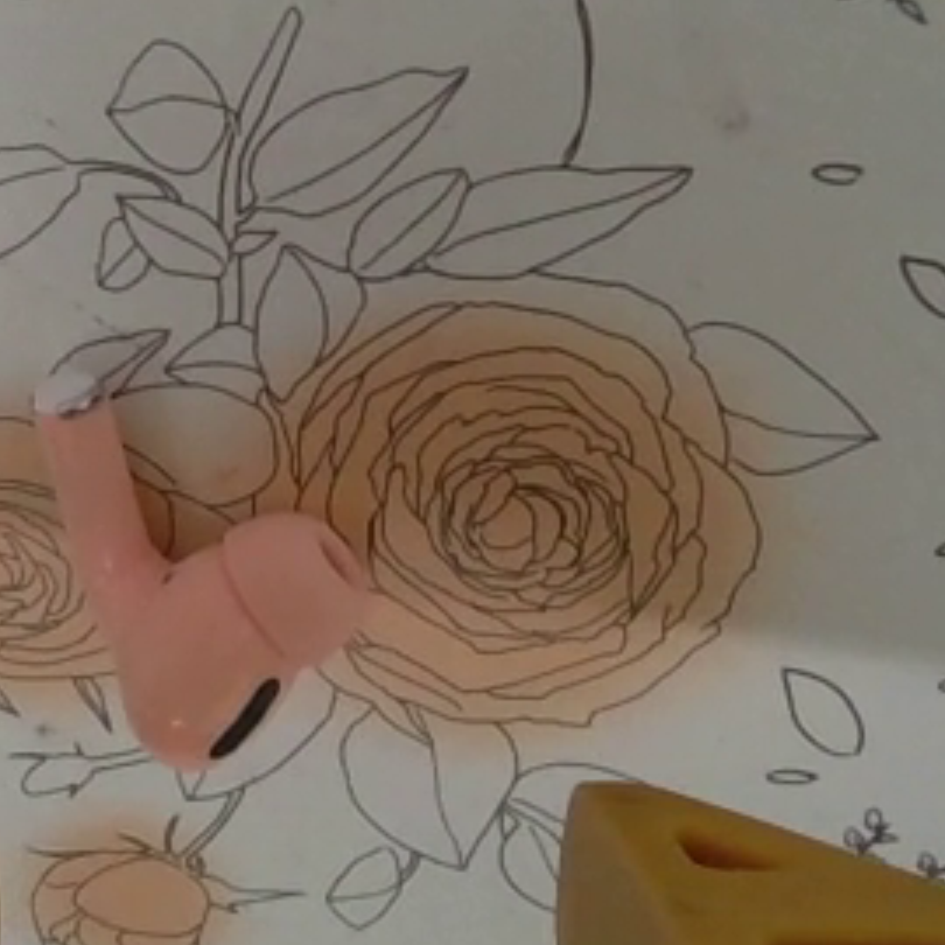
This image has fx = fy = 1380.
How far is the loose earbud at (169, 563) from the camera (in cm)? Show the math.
Actual size ≈ 3.0 cm
Edges: (36, 420), (282, 684)
Size in the image = √((282 - 36)² + (684 - 420)²) = 361 px
Depth = focal length · actual size / size in the image = 1380 · 3.0 / 361 = 11.5 cm
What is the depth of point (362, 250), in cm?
10.4
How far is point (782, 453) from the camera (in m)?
0.104
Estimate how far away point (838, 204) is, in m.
0.097
